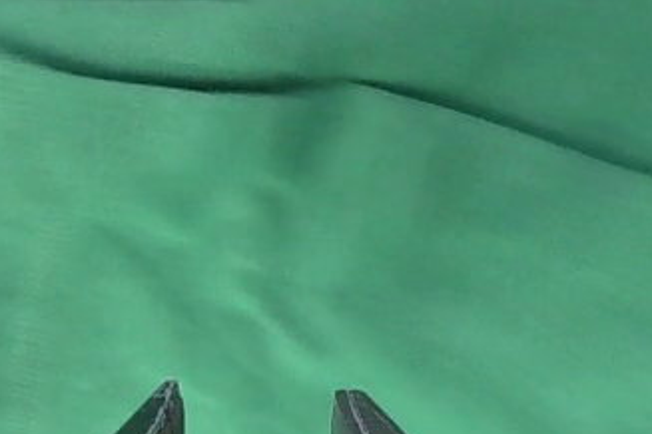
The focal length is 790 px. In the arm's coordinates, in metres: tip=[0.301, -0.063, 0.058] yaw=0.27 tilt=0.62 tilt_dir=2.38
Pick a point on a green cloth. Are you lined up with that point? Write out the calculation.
Green cloth: at (583, 212)
Spot straight below the gripper: (331, 319)
Gap right in the picture ≈ 0.053 m
Gap up in the picture ≈ 0.032 m
Picture right, in the arm's axes = (cos(yaw), sin(yaw)) = (cos(0.27), sin(0.27)) = (0.964, 0.267)
Picture up, in the arm's axes = (-sin(yaw), cos(yaw)) = (-0.267, 0.964)
Move = gap right × picture right + gap up × picture up = 0.053 × (0.964, 0.267) + 0.032 × (-0.267, 0.964) = (0.043, 0.045) m
Goal = tip + move = (0.301, -0.063) + (0.043, 0.045) = (0.344, -0.018) m
Length of the move = √(0.043² + 0.045²) = 0.062 m
Lined up (within 0.02 m)? 0.062 ≥ 0.02, so no
